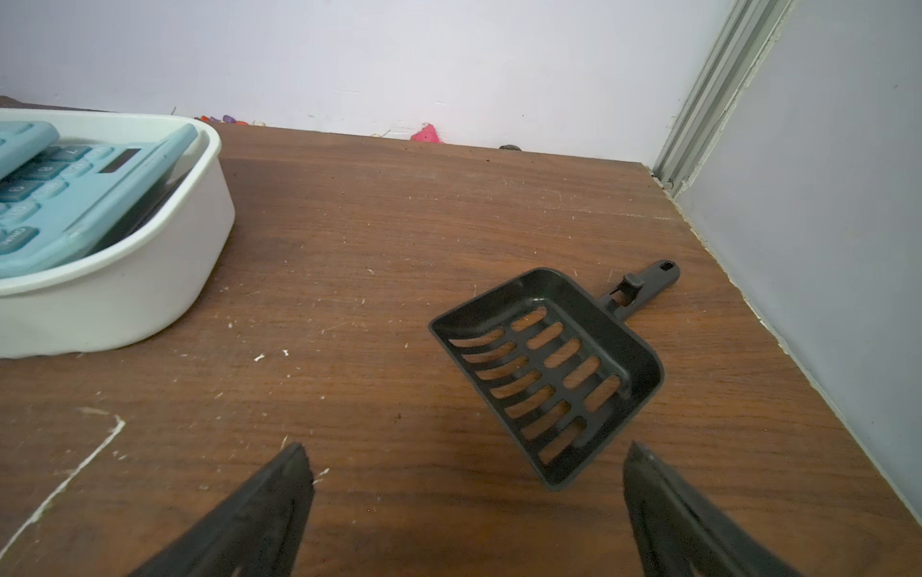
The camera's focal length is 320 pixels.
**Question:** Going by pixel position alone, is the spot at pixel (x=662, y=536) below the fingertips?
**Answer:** Yep.

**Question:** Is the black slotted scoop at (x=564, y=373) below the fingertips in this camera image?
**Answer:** Nope.

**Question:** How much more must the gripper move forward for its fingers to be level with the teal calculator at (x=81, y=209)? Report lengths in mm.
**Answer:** 106 mm or so.

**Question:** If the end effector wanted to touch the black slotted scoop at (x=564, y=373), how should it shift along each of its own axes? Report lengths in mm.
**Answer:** Move the gripper 62 mm to the right, 52 mm down and 95 mm forward.

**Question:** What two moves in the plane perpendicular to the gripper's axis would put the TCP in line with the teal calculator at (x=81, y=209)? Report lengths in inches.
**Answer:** In the gripper frame, pointing the fingers straight at the teal calculator at (x=81, y=209) calls for a shift of 8.1 in to the left and 1.7 in up.

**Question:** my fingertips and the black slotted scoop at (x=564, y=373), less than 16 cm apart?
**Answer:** yep

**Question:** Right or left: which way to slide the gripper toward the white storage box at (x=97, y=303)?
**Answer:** For the white storage box at (x=97, y=303), it's left.

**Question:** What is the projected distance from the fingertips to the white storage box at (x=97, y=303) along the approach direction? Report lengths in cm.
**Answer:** Looks like 7.2 cm.

